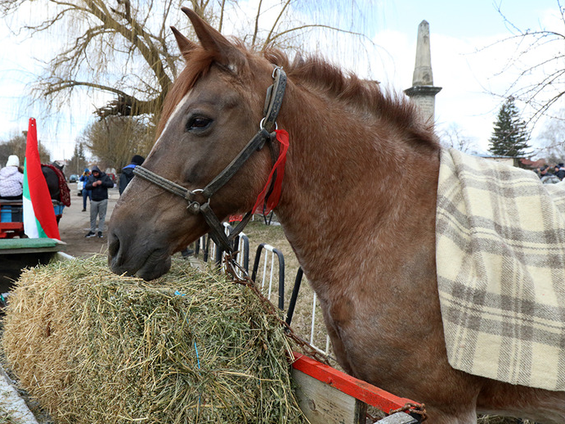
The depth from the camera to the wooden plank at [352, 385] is 1.4 metres.
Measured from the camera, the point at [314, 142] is 1.7 metres away.
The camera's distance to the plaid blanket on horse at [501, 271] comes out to 1.4 metres.
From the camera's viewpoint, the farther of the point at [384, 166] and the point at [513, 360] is the point at [384, 166].
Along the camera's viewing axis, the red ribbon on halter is 1.6 metres out.
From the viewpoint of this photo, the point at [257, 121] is 1.6 metres away.
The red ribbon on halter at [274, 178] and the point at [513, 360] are 0.9 metres apart.
